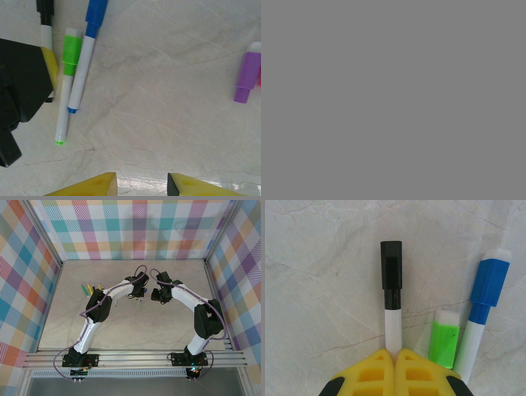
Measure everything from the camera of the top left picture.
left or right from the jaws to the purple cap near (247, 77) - Right.
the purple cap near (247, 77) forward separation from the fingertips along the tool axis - 57 mm.
